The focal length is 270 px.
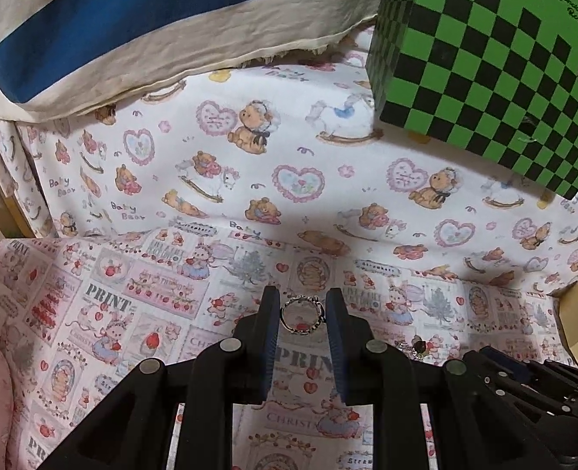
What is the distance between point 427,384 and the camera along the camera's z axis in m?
0.06

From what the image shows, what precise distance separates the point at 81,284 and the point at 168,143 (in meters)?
0.15

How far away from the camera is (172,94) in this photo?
149 mm

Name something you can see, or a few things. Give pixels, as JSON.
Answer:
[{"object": "ring", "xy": [301, 316]}]

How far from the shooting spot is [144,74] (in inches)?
5.18

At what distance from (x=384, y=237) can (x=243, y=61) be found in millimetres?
168

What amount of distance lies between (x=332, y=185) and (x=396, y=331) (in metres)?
0.12

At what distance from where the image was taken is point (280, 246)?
9.38 inches

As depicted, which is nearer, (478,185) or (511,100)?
(511,100)

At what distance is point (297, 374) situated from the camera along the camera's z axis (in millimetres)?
158

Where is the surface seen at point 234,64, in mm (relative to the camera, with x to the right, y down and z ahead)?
(-37, -110, 145)

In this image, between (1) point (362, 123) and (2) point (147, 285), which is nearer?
(1) point (362, 123)

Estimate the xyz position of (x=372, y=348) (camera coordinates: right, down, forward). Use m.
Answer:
(0.026, 0.036, 0.075)

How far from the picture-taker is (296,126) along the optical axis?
153mm

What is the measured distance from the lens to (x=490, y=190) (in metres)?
0.15

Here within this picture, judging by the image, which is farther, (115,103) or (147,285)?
(147,285)

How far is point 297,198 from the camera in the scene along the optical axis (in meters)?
0.19
